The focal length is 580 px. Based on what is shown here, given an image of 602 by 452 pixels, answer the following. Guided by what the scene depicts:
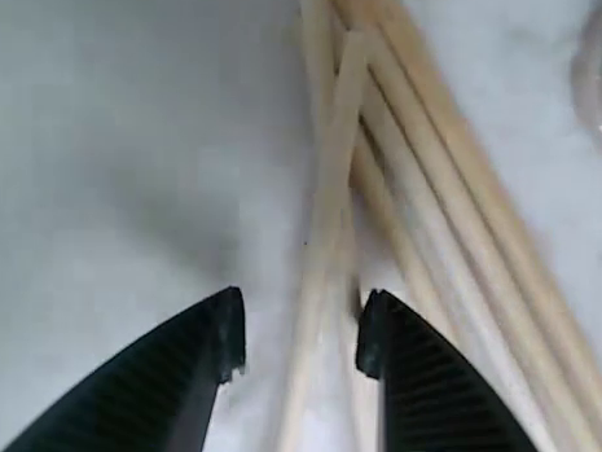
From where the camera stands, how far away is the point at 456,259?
138 millimetres

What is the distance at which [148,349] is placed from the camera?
10.8 centimetres

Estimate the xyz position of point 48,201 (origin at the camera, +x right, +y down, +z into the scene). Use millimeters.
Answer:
(-59, -6, 134)

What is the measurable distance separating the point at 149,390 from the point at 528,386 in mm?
101

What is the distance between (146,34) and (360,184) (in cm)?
5.8

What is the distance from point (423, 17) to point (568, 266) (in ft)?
0.229

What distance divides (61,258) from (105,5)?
0.196 ft

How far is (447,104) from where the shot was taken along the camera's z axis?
0.133m

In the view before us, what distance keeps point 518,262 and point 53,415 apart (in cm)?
10.7

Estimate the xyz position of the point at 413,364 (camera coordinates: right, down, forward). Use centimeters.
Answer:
(2.0, 2.5, 10.6)

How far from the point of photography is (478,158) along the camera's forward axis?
0.448 feet

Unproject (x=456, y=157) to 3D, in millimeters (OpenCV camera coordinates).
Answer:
(36, -16, 136)

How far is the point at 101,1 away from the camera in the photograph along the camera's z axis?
0.400ft

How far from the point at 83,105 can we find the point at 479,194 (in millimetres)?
93

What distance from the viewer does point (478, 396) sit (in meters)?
0.097

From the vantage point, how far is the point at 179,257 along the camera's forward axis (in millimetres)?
141

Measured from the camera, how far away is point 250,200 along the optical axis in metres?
0.137

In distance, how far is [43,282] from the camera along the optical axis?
0.461 ft
